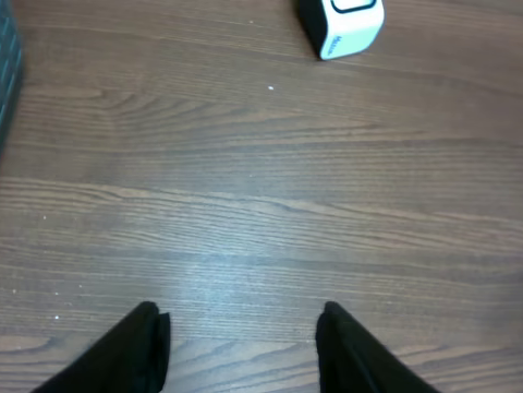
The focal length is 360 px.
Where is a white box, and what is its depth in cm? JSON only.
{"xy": [342, 22], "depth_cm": 45.5}
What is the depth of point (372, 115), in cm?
49.4
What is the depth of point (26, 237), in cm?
37.0
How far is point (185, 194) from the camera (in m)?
0.413
